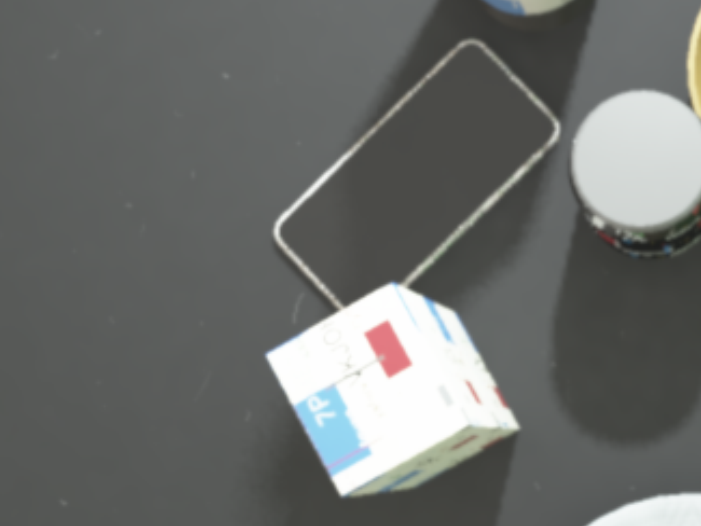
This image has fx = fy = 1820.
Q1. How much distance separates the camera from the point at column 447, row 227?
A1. 1.001 m

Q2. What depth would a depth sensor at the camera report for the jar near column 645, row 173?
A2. 0.875 m

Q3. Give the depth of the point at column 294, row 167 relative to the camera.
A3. 1.031 m

